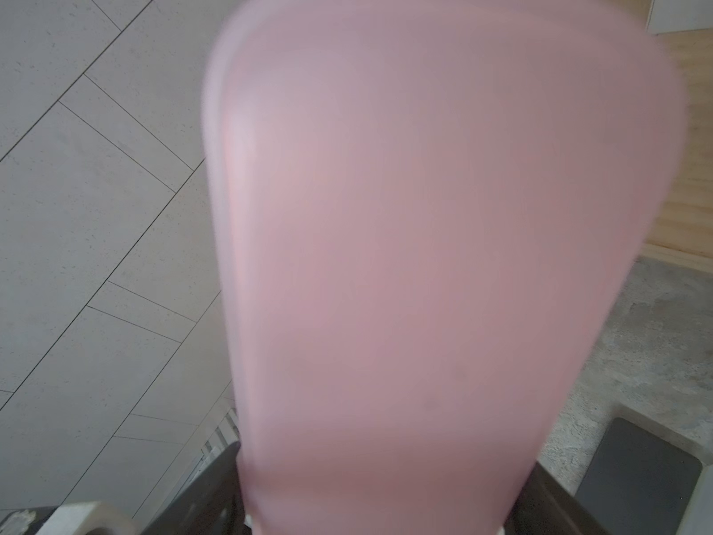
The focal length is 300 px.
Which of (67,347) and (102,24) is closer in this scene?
(102,24)

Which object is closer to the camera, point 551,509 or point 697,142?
point 551,509

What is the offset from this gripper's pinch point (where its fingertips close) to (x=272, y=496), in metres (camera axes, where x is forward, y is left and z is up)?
(-0.016, 0.027, 0.000)

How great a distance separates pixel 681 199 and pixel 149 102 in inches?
20.86

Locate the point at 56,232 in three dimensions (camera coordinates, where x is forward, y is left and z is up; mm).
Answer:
(372, 349, 38)

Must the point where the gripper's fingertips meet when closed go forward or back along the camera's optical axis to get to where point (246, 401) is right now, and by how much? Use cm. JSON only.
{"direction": "back", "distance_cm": 2.2}

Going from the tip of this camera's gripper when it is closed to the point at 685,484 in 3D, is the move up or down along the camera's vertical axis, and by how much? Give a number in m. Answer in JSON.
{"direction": "down", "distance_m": 0.138}

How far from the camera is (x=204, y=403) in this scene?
57.0cm

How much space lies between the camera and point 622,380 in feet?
1.055

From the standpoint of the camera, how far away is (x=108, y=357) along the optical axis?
44.6 centimetres

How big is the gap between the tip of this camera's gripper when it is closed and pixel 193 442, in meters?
0.638

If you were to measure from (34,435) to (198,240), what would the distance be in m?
0.318

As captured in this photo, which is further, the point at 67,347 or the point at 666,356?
the point at 67,347

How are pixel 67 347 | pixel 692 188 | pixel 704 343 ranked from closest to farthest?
pixel 692 188 → pixel 704 343 → pixel 67 347

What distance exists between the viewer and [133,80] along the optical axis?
14.73 inches

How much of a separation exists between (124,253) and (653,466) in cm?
65.3

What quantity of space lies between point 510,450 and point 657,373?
1.268 ft

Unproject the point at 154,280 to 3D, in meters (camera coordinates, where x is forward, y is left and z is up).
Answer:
(0.454, 0.292, -0.018)

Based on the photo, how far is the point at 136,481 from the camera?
0.531 m

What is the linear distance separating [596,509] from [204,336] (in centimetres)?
57.7

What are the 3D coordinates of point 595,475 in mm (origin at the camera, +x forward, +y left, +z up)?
(295, -254, -206)

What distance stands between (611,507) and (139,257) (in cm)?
62.5

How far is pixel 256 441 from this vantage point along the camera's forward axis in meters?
0.073

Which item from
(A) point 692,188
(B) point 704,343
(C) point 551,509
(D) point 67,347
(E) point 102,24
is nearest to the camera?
(C) point 551,509

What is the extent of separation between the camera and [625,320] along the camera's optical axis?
0.345 meters

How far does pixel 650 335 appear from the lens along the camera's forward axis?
327 mm

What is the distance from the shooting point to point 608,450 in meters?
0.298
